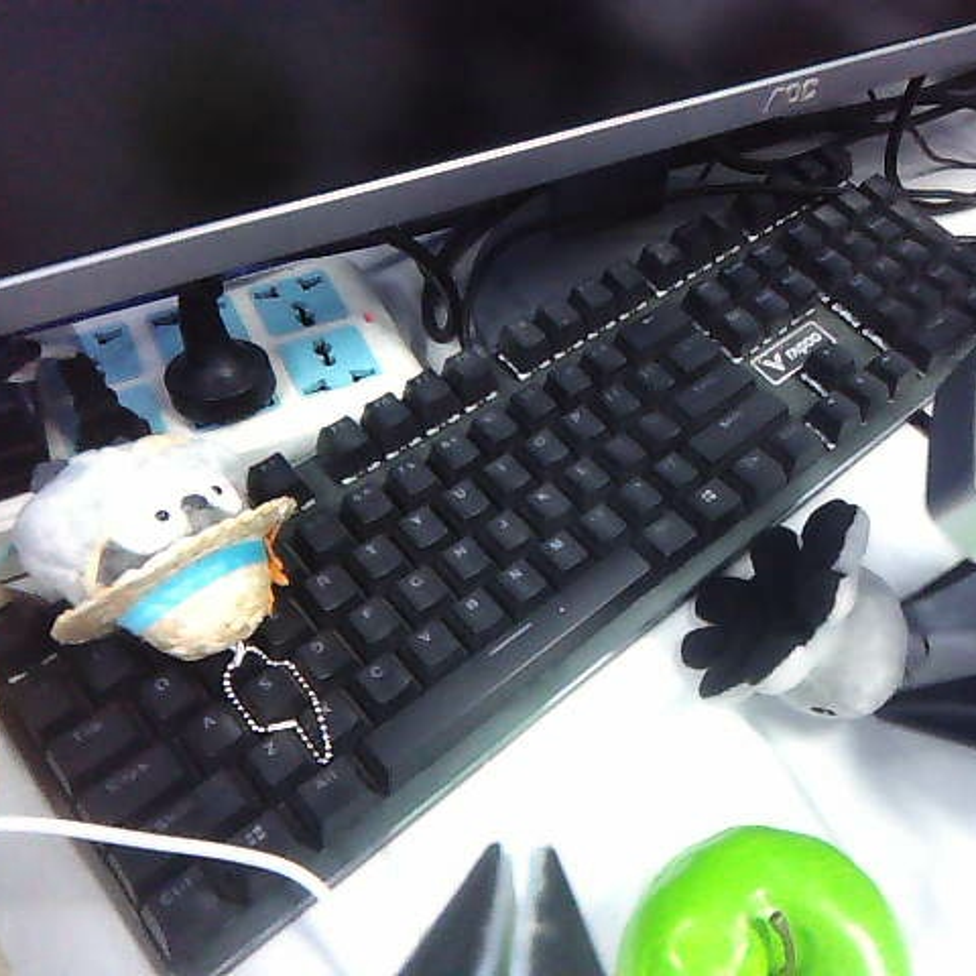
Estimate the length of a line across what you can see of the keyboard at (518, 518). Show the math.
True span ~ 12.9 cm
Opposite edges: (437, 373), (599, 662)
Span in pixels = sqrt((599 - 437)**2 + (662 - 373)**2) = 331 px
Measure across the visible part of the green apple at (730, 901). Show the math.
True span ~ 6.3 cm
Opposite edges: (641, 901), (885, 901)
Span in pixels = 885 - 641 = 244 px
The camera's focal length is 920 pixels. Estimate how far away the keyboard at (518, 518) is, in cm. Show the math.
Depth = focal length * true span / span in pixels = 920 * 12.9 / 331 = 35.9 cm
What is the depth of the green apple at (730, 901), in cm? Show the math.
Depth = focal length * true span / span in pixels = 920 * 6.3 / 244 = 23.8 cm
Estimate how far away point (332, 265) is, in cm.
42.6
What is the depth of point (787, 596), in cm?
31.1
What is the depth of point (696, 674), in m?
0.35
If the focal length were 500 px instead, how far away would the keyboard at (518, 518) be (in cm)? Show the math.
Depth = focal length * true span / span in pixels = 500 * 12.9 / 331 = 19.5 cm
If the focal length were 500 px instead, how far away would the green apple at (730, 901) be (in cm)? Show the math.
Depth = focal length * true span / span in pixels = 500 * 6.3 / 244 = 12.9 cm
